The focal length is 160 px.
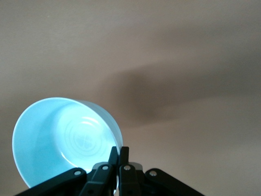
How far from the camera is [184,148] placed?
0.350 m

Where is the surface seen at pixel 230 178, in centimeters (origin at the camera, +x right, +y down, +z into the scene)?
(23.5, 19.1, 37.3)

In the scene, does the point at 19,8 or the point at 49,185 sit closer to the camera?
the point at 49,185

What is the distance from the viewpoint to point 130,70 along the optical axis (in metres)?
0.293

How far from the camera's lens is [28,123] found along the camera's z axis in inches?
6.39

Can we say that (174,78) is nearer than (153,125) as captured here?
Yes

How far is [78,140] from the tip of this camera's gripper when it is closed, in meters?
0.060

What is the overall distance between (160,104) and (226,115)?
132mm

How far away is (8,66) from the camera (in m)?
0.311

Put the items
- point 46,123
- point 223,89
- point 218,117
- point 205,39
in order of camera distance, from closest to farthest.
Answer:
point 46,123, point 205,39, point 223,89, point 218,117

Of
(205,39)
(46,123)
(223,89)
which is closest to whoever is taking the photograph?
(46,123)

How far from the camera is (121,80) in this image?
0.302m

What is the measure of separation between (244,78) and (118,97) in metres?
0.236

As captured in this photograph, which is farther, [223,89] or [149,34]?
[223,89]

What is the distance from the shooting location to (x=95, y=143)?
0.190 meters

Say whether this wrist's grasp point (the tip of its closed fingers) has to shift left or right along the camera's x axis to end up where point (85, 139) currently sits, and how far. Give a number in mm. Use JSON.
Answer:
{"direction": "left", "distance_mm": 44}

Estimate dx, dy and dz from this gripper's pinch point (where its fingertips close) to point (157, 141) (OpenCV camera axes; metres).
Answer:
(0.068, 0.035, 0.186)

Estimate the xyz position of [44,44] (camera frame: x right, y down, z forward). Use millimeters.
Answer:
(-162, -100, 289)

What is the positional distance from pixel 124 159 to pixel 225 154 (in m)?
0.312

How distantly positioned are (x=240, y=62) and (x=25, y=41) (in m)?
0.388

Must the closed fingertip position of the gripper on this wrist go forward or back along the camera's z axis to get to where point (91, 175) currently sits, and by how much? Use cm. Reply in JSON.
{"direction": "back", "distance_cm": 5.0}

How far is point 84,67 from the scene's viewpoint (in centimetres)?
29.9

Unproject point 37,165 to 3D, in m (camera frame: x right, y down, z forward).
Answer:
(-0.102, 0.073, 0.168)

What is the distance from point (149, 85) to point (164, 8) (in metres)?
0.130

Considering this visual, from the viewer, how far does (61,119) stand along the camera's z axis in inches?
7.35

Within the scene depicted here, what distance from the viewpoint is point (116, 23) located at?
266mm

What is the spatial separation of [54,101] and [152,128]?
0.223 meters
